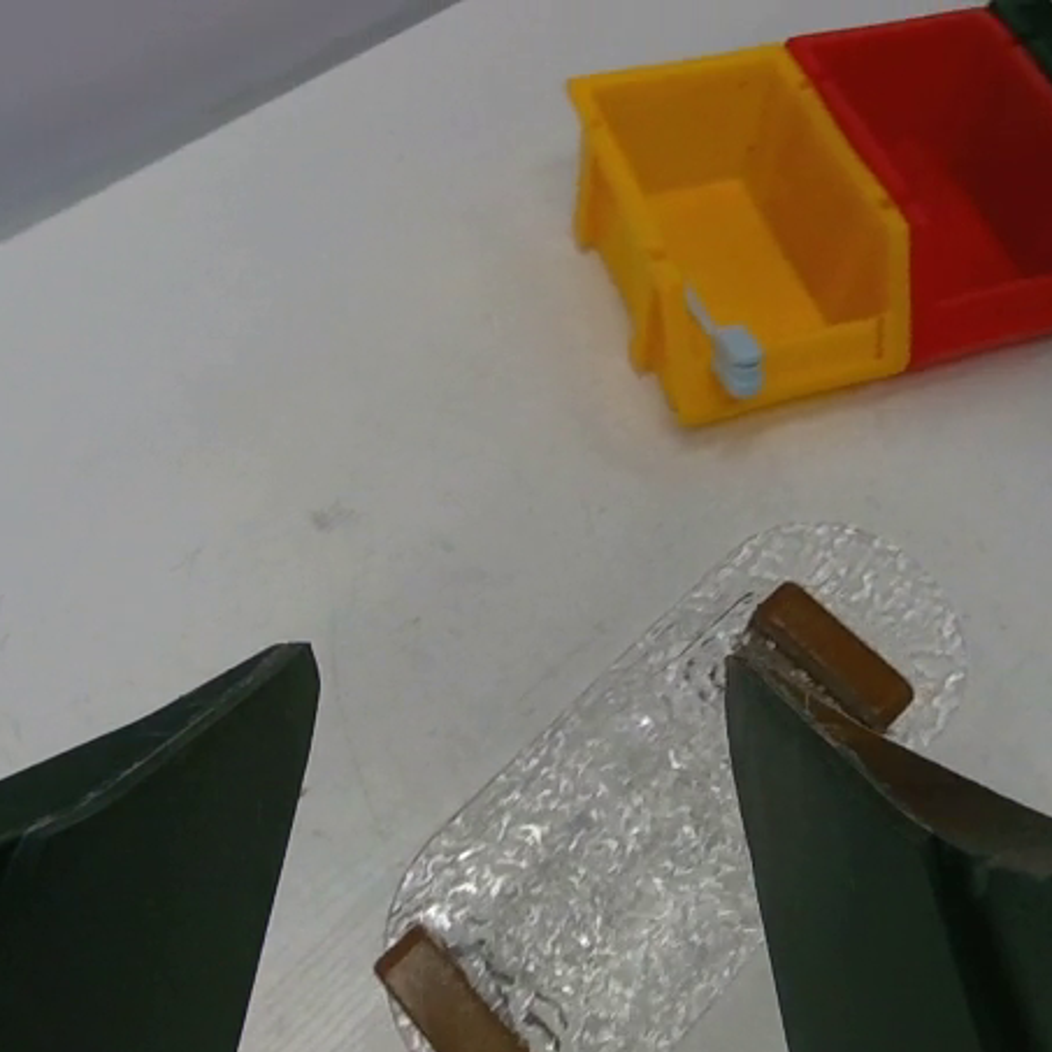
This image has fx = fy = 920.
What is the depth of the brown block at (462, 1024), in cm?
24.7
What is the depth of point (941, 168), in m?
0.535
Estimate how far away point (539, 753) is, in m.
0.377
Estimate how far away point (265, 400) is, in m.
0.451
